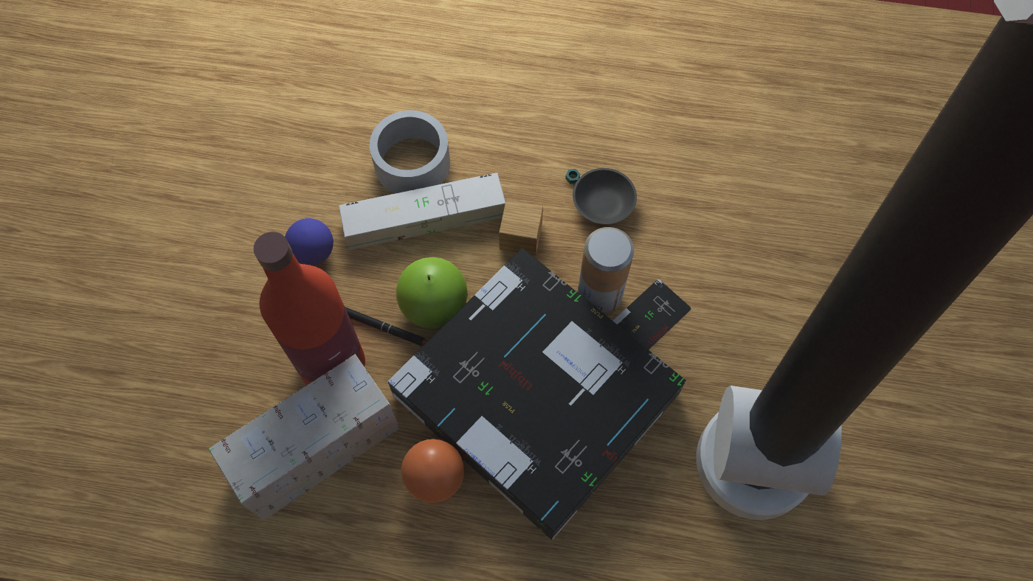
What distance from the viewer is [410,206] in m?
1.14

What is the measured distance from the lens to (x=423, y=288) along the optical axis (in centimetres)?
105.0

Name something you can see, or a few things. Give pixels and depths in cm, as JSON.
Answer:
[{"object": "bottle", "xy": [304, 310], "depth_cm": 88.8}]

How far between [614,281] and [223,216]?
0.50 meters

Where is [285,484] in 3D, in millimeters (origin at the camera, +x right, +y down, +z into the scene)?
(-236, 198, 971)

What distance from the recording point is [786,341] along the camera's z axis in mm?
1105

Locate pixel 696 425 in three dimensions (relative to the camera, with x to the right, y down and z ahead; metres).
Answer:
(0.202, 0.151, 1.064)

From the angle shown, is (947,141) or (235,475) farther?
(235,475)

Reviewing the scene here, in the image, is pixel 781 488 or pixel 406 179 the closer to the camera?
pixel 781 488

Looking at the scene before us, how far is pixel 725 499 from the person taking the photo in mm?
999

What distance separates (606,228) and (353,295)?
31.9 centimetres

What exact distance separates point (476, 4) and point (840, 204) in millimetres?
554

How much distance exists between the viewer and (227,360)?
1.09 m

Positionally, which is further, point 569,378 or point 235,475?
point 569,378

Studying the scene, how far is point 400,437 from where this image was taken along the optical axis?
3.470 feet

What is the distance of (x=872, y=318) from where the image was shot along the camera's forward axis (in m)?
0.65

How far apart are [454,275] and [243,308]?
10.29 inches

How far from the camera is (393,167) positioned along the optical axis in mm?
1142
